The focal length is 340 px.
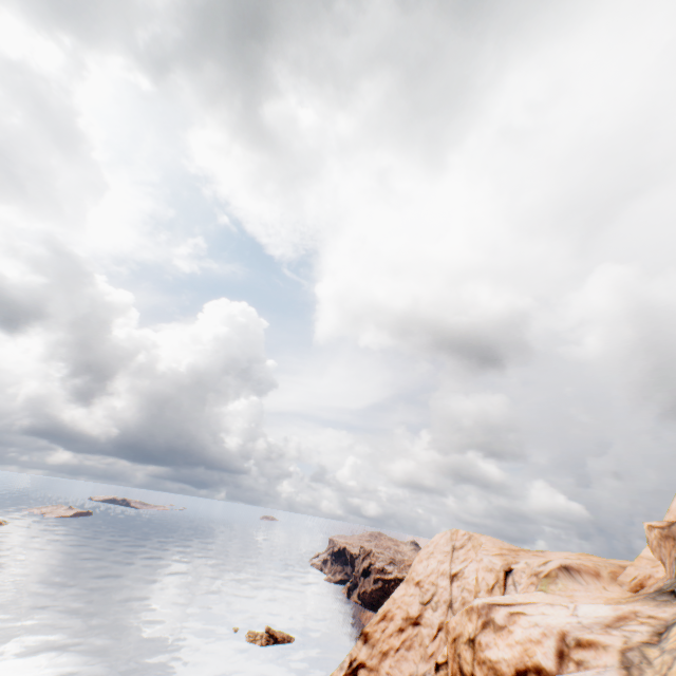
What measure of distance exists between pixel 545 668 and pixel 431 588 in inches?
1639

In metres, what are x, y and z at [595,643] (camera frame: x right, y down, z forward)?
(11.47, 13.64, 15.08)

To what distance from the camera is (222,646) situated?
65.8 metres

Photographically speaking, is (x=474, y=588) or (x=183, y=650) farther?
(x=183, y=650)

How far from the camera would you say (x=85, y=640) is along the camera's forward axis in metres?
60.5

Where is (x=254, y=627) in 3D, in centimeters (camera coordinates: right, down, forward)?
(-1899, 6557, 7644)

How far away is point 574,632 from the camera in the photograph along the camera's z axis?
52.5 ft

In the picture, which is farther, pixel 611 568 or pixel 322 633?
pixel 322 633

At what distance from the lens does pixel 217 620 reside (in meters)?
77.2

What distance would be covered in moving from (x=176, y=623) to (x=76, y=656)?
69.7ft

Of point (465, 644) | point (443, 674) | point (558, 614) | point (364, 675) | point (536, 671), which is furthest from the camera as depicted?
point (364, 675)

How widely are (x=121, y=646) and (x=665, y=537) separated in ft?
272

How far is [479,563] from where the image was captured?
43719 mm

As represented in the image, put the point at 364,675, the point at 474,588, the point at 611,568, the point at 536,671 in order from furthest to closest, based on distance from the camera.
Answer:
the point at 364,675 → the point at 474,588 → the point at 611,568 → the point at 536,671

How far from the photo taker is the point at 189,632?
69688 mm

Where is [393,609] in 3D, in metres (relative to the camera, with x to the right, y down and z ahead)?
(8.71, 42.72, 53.09)

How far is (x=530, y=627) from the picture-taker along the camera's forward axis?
17438mm

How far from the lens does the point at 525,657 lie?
16906 millimetres

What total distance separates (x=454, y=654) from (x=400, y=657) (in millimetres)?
36398

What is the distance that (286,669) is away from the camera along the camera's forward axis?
2421 inches

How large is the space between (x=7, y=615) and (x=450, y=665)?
8924 cm

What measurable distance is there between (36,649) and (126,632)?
566 inches

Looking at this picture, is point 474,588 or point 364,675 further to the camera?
point 364,675
